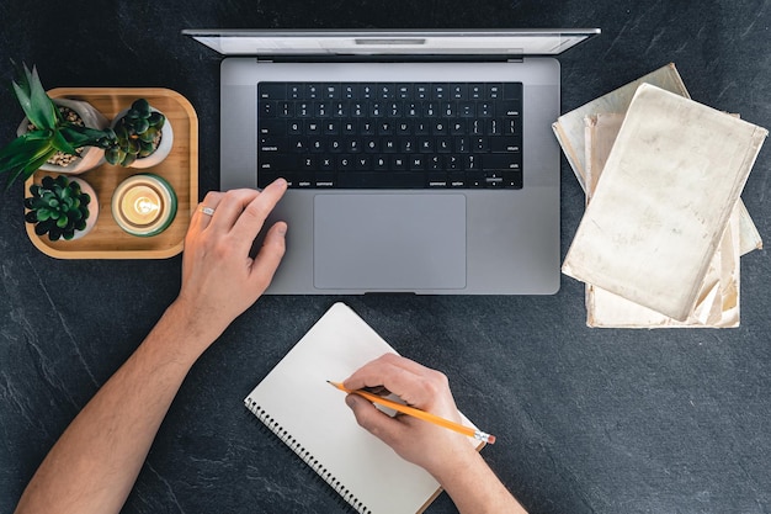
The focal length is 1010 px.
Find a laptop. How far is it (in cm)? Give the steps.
Position in the image: (398, 154)
Endpoints: (221, 106), (557, 195)
Apparent size = sqrt((557 - 221)^2 + (195 - 106)^2) = 348 px
Real size: about 36.6 cm
Distance from the camera = focal length * real size / apparent size = 1010 * 36.6 / 348 = 106.2 cm
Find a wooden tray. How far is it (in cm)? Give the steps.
Position in the image: (115, 175)
Endpoints: (101, 258), (168, 89)
Apparent size = sqrt((168 - 101)^2 + (258 - 89)^2) = 182 px
Real size: about 19.4 cm
Distance from the camera = focal length * real size / apparent size = 1010 * 19.4 / 182 = 107.7 cm
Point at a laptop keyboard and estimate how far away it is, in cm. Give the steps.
Position in the image: (391, 134)
Endpoints: (258, 132), (521, 134)
Apparent size = sqrt((521 - 258)^2 + (134 - 132)^2) = 263 px
Real size: about 27.6 cm
Distance from the camera = focal length * real size / apparent size = 1010 * 27.6 / 263 = 106.0 cm
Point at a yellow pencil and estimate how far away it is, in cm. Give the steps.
Position in the image: (419, 414)
Endpoints: (328, 381), (494, 440)
Apparent size = sqrt((494 - 328)^2 + (440 - 381)^2) = 176 px
Real size: about 17.2 cm
Distance from the camera = focal length * real size / apparent size = 1010 * 17.2 / 176 = 98.7 cm
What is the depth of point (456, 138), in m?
1.056
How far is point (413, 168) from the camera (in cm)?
106.1
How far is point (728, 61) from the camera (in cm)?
108.1
